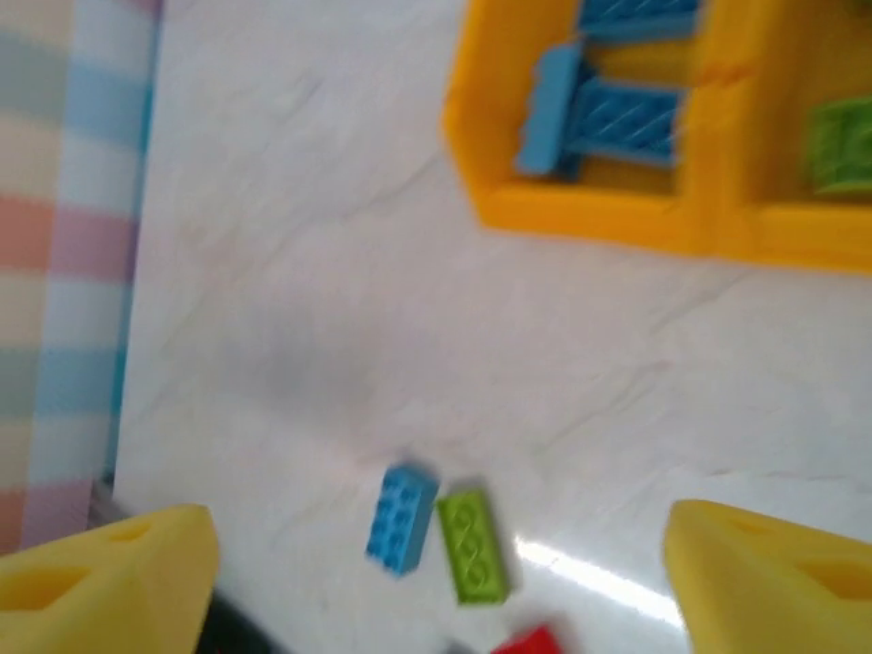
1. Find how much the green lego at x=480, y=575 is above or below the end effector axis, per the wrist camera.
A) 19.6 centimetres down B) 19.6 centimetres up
A
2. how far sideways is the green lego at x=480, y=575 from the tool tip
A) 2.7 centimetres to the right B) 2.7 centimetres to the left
A
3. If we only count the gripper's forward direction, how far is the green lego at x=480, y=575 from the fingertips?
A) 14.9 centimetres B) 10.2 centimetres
A
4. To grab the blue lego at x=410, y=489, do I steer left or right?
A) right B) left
B
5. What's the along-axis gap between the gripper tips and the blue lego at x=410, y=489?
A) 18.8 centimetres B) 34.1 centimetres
A
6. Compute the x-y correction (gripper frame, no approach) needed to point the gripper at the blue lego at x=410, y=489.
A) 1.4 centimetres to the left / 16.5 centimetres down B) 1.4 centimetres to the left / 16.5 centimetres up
A
